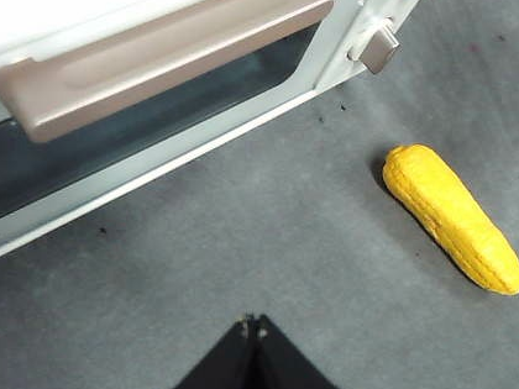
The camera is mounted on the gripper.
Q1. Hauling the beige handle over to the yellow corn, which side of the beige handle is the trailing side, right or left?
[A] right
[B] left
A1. [B]

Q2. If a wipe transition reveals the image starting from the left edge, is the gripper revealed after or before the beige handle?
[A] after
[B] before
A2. [A]

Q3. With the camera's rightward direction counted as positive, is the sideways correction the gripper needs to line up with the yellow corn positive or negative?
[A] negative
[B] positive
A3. [B]

